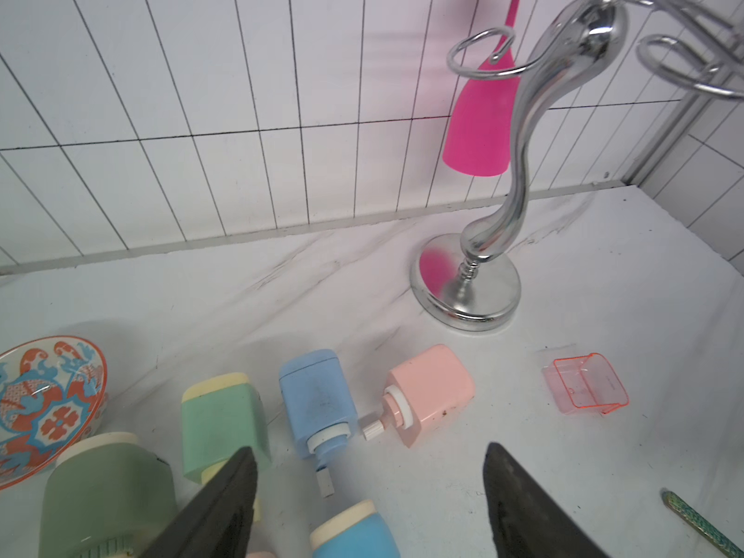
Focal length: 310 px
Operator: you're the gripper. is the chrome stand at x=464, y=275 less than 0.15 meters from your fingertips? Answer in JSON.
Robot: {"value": false}
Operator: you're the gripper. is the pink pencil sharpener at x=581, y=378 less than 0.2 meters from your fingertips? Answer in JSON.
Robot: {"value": false}
